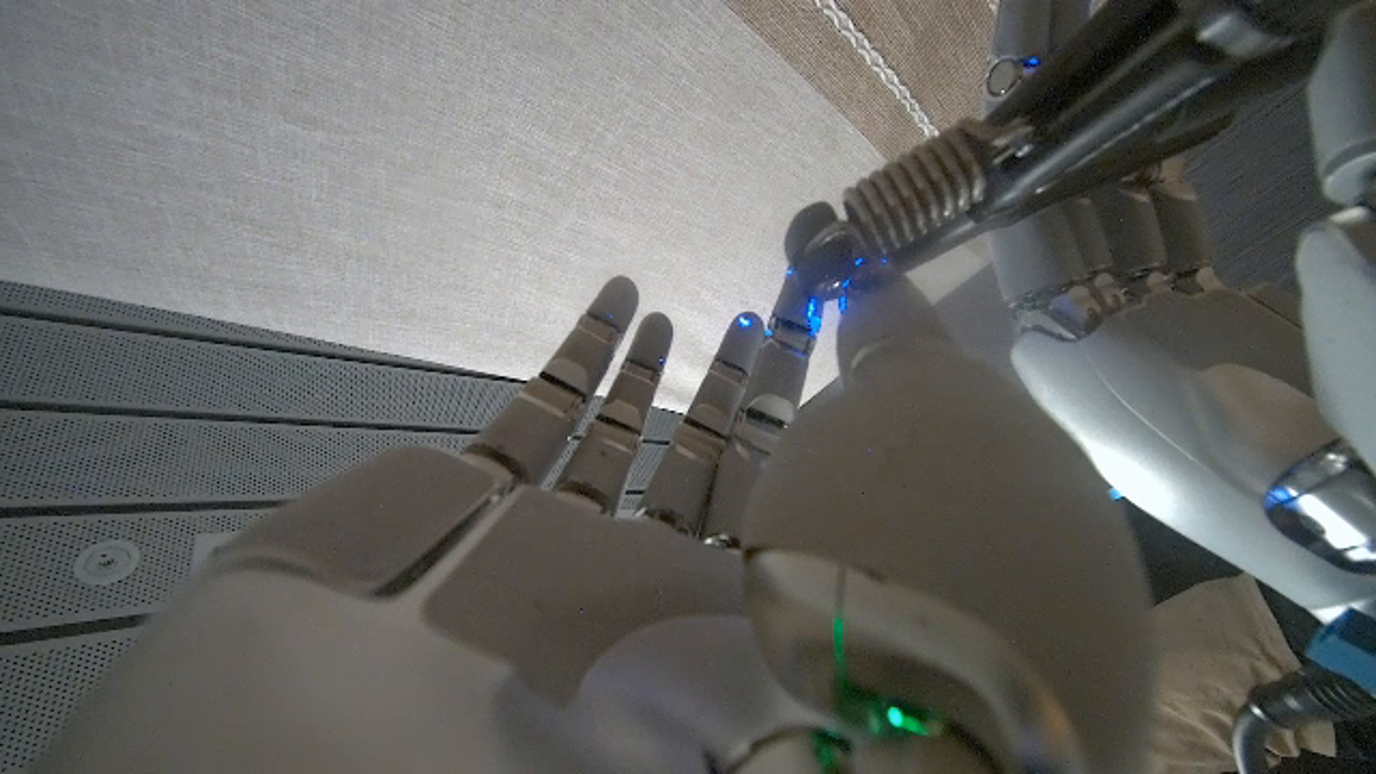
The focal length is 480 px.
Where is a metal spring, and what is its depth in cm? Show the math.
Pixel: (925, 190)
Endpoints: (899, 156), (941, 224)
Size in pixels = √((941 - 899)² + (224 - 156)²) = 80 px
Physical size ≈ 1.7 cm
Distance = focal length · physical size / size in pixels = 480 · 1.7 / 80 = 10.2 cm
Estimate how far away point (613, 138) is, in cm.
45.2
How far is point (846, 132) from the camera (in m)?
0.515
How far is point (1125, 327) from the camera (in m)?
0.147
